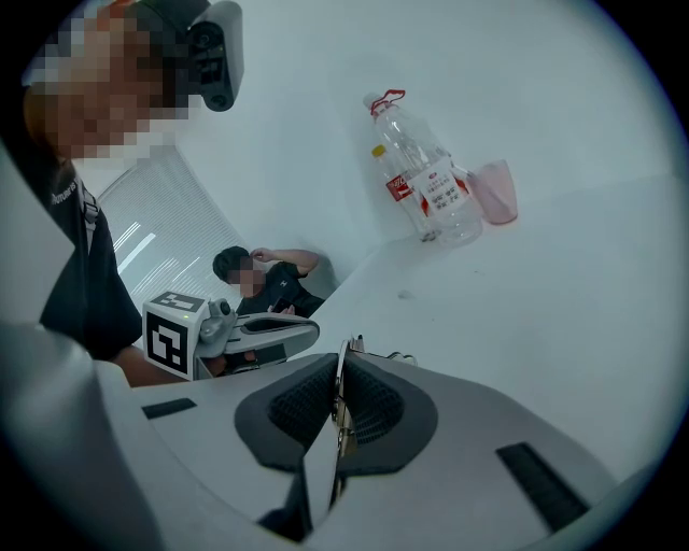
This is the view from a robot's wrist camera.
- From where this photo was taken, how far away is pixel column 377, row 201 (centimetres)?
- 42 centimeters.
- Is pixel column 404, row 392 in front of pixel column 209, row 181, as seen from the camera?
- Yes.
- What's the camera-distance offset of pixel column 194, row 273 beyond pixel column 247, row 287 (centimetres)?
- 13 centimeters.
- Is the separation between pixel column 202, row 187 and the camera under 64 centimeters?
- No.
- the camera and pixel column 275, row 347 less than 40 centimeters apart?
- Yes.
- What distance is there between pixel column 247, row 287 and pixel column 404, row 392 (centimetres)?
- 89 centimeters.
